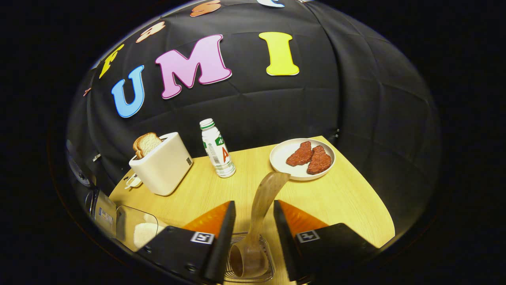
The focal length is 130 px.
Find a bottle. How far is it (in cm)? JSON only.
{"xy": [216, 148], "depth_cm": 33.4}
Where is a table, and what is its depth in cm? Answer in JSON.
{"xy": [348, 198], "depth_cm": 20.5}
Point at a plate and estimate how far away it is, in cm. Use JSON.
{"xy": [283, 157], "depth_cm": 40.4}
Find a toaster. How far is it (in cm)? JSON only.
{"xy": [160, 169], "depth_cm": 30.7}
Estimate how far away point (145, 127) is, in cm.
52.4
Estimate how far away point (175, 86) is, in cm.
45.9
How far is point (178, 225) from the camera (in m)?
0.220
